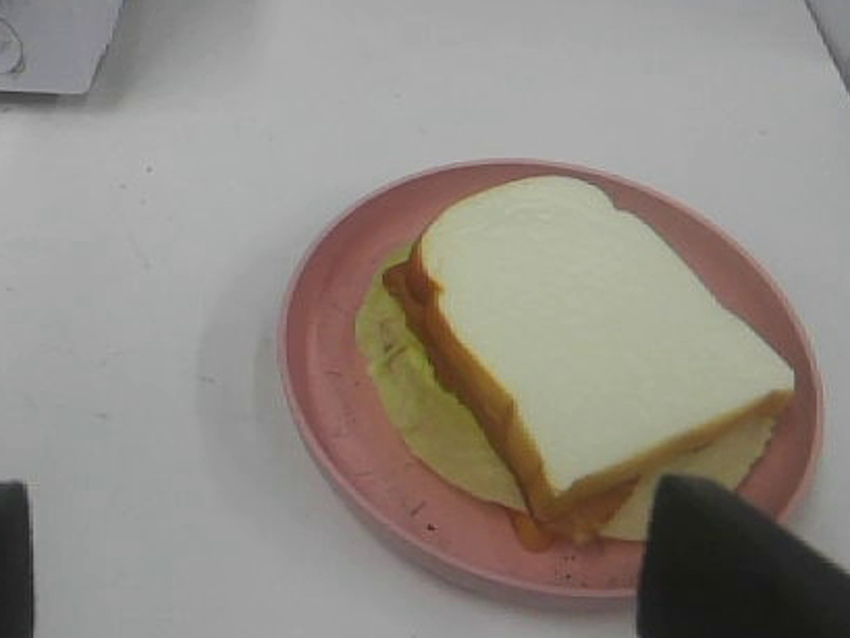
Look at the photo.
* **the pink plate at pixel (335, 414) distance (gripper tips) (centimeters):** 28.5
